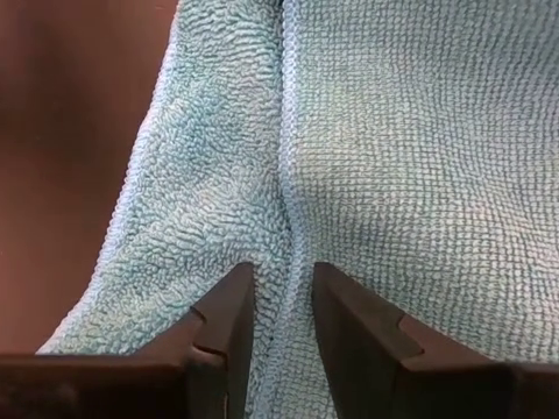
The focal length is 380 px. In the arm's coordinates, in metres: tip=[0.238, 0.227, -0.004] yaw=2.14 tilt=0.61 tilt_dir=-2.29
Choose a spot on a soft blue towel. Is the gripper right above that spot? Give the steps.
Soft blue towel: pixel (380, 137)
Where the gripper would land: (287, 276)
Offset right in the image: about 0.028 m
Offset up in the image: about 0.040 m
Image right, in the arm's axes = (cos(yaw), sin(yaw)) = (cos(2.14), sin(2.14)) = (-0.539, 0.842)
Image up, in the arm's axes = (-sin(yaw), cos(yaw)) = (-0.842, -0.539)
Move = offset right * image right + offset up * image up = 0.028 * (-0.539, 0.842) + 0.040 * (-0.842, -0.539) = (-0.049, 0.002) m
New position = tip + move = (0.238, 0.227) + (-0.049, 0.002) = (0.189, 0.229) m
Length of the move = sqrt((-0.049)^2 + 0.002^2) = 0.049 m
Lined up (within 0.02 m)? 0.049 >= 0.02, so no
